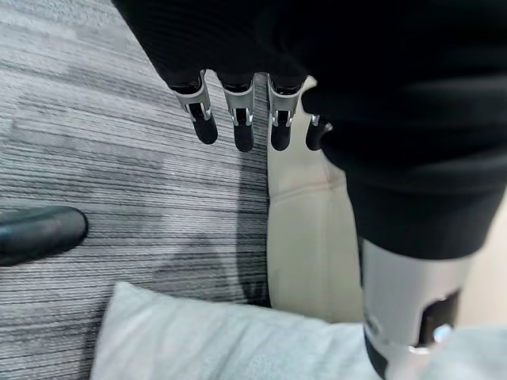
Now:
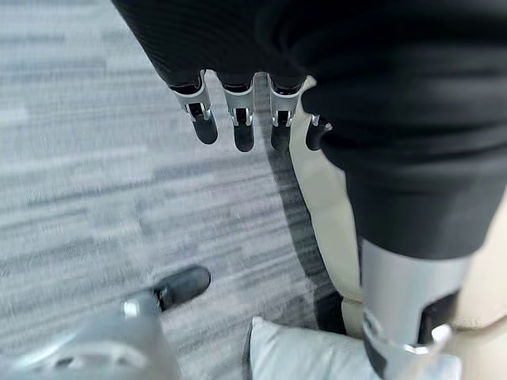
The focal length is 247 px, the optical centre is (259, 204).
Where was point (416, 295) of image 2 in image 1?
on the gripper
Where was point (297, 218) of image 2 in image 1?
[252, 205]
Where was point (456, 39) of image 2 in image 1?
on the gripper
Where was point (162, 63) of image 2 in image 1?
on the gripper
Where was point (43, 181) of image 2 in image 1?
out of view
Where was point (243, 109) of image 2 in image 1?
on the gripper
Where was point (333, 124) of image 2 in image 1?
on the gripper
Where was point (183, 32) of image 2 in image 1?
on the gripper
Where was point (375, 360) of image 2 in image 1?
on the gripper
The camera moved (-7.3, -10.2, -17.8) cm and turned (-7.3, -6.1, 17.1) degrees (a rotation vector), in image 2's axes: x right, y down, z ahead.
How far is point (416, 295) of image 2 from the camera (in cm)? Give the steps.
Same point in image 1: it moves with the camera, so can't triangulate
Estimated depth ≈ 6.2 cm
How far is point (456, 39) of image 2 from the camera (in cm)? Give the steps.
Same point in image 1: it moves with the camera, so can't triangulate
Estimated depth ≈ 4.0 cm
